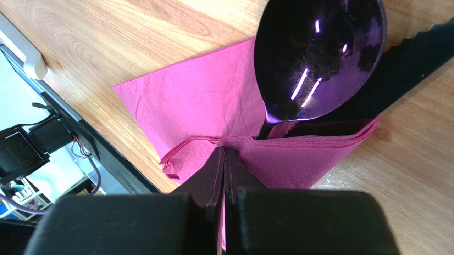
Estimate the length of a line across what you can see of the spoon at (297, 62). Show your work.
Real size ≈ 4.2 cm
Opposite edges: (254, 62), (378, 62)
Apparent size = 378 - 254 = 124 px
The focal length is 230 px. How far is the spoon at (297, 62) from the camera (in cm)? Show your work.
Distance from the camera = focal length · real size / apparent size = 230 · 4.2 / 124 = 7.8 cm
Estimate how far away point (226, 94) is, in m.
0.121
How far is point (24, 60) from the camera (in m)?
0.341
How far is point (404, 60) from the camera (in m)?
0.064
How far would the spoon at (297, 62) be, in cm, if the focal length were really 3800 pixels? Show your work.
Distance from the camera = focal length · real size / apparent size = 3800 · 4.2 / 124 = 128.7 cm
